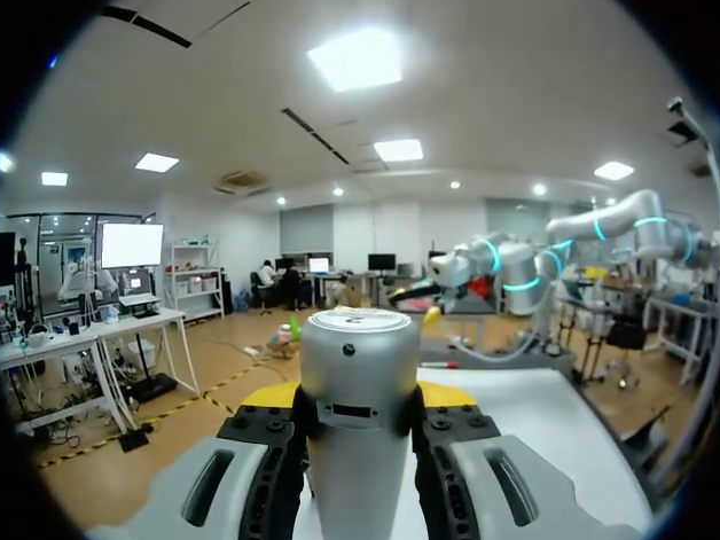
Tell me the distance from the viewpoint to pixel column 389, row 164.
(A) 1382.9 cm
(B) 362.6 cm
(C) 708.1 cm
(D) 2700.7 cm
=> B
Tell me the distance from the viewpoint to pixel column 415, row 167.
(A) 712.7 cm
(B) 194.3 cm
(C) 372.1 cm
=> C
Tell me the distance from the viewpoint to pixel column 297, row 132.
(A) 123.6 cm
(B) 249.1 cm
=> B
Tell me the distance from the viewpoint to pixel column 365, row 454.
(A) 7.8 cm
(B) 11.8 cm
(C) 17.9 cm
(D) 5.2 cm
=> A
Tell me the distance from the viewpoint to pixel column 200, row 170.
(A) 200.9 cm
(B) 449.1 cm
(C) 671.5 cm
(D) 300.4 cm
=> D
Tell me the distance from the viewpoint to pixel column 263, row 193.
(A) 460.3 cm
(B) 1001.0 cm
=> A
